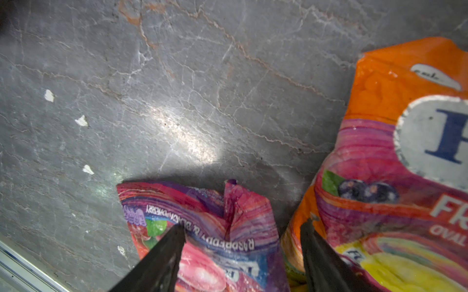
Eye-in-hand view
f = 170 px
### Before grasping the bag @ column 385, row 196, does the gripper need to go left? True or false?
False

